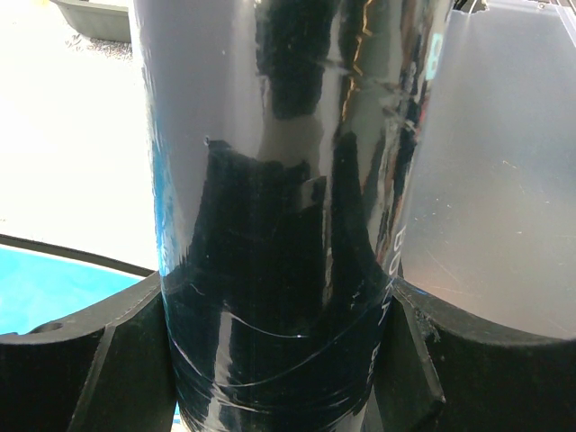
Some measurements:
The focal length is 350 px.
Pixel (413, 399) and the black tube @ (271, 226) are 6.1 cm apart.
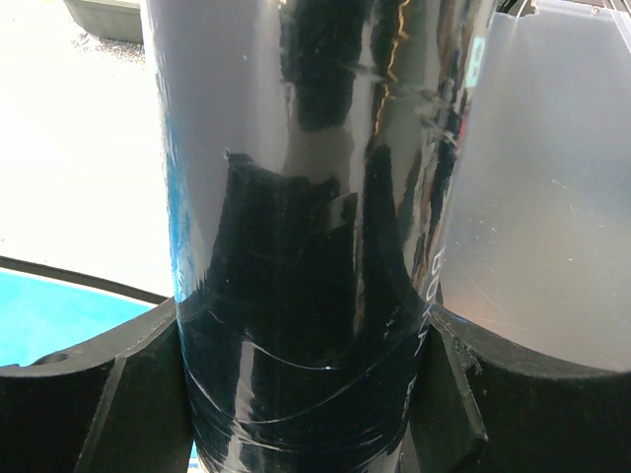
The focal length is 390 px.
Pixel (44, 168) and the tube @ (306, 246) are 40.5 cm apart.
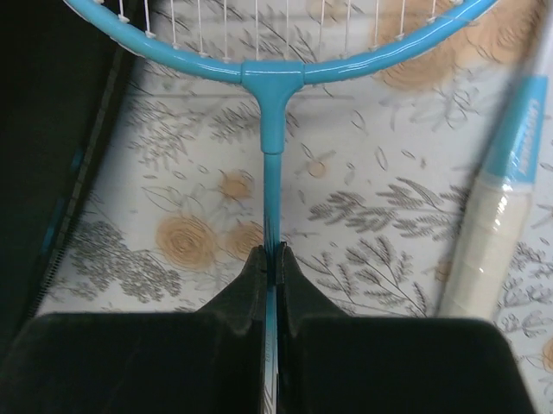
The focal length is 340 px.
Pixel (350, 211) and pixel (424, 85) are 7.5 cm apart.
